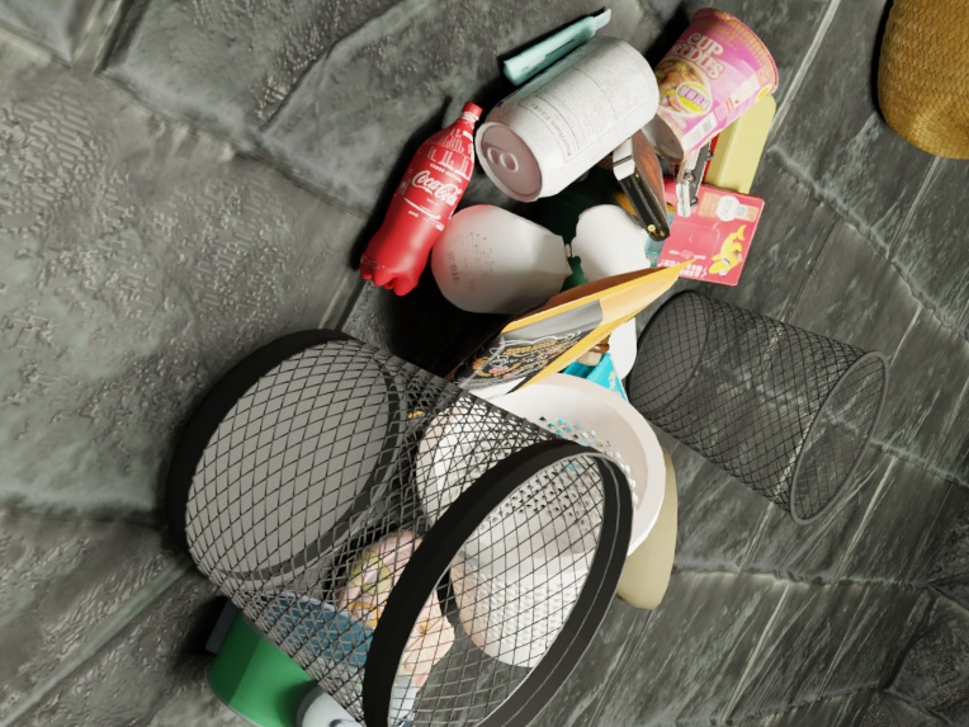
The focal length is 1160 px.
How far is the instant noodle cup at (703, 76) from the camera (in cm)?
100.0
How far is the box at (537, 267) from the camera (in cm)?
86.8
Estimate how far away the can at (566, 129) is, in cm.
87.4
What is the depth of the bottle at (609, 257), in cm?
101.9
